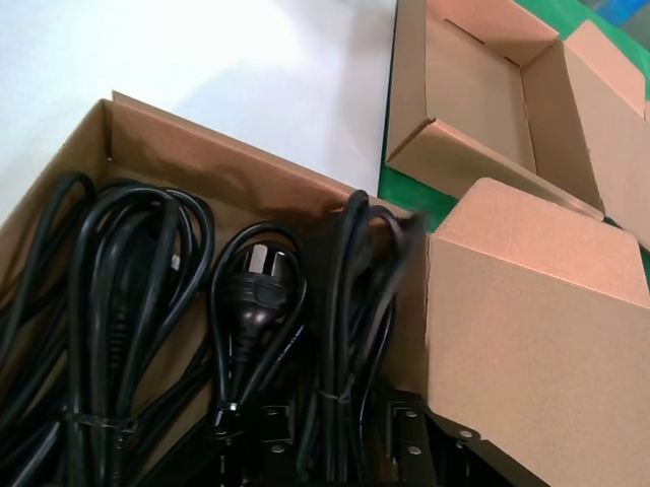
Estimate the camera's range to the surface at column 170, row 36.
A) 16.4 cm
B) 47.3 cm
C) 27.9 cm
C

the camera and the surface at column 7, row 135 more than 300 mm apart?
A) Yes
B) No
B

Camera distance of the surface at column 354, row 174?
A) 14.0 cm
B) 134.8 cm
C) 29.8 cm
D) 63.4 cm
C

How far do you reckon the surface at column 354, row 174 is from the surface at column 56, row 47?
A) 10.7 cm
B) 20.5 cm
B

